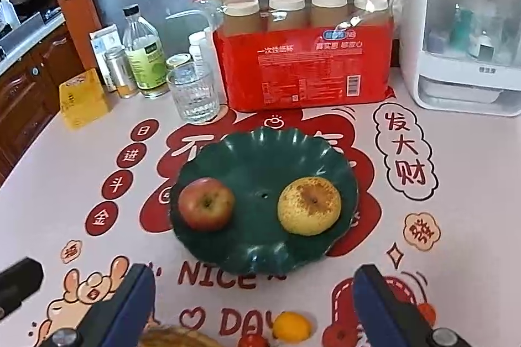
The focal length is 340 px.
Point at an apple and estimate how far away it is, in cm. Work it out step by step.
Location: (204, 201)
Edge pixels: (178, 198), (233, 209)
Apparent size = sqrt((233 - 178)^2 + (209 - 198)^2) = 56 px
Actual size ≈ 6.6 cm
Depth = focal length * actual size / apparent size = 340 * 6.6 / 56 = 40.1 cm
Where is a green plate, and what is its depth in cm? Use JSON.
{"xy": [256, 164], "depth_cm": 48.2}
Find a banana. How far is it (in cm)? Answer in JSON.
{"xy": [183, 343], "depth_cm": 29.1}
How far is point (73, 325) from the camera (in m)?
0.34
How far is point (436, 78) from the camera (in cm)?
47.2
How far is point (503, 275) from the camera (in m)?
0.31
